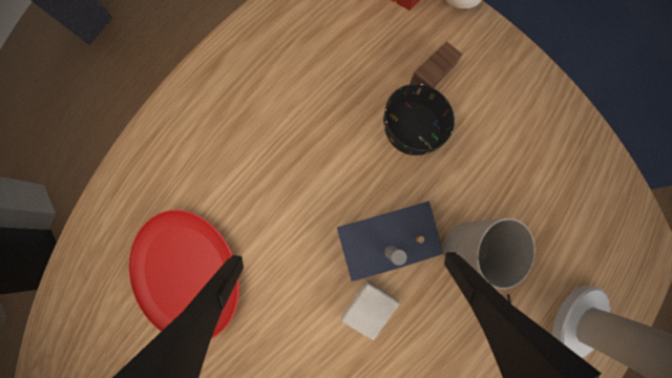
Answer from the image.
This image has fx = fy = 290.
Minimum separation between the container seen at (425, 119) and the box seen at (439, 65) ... 0.6 cm
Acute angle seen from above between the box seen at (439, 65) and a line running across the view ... 46 deg
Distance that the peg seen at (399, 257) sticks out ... 4.3 cm
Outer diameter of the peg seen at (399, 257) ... 1.1 cm
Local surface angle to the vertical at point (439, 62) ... 90 deg
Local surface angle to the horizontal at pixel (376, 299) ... 0 deg
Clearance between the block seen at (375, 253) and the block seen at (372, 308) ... 0.5 cm
